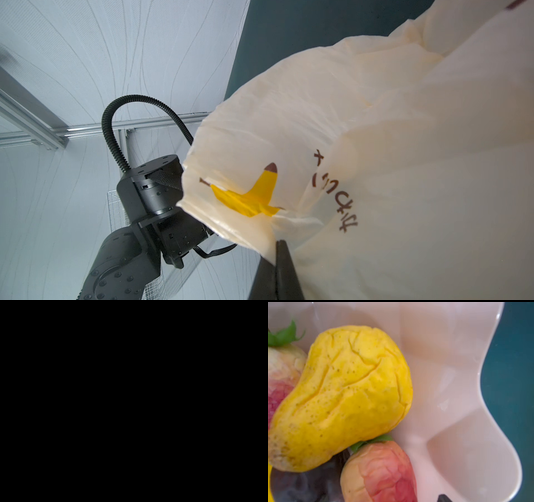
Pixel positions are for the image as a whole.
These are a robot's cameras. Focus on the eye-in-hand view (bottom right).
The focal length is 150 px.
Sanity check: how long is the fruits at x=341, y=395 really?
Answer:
69 mm
